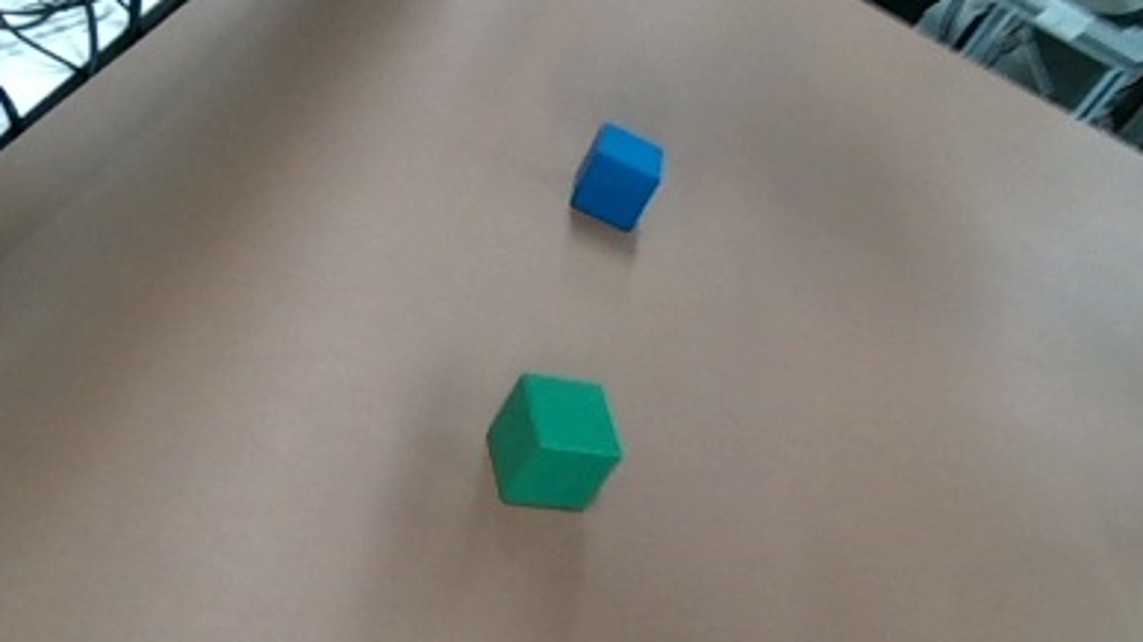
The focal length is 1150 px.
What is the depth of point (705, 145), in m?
0.993
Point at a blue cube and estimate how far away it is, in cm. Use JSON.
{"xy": [617, 175], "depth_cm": 80.9}
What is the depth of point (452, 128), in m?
0.840
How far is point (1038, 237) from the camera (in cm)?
115.8
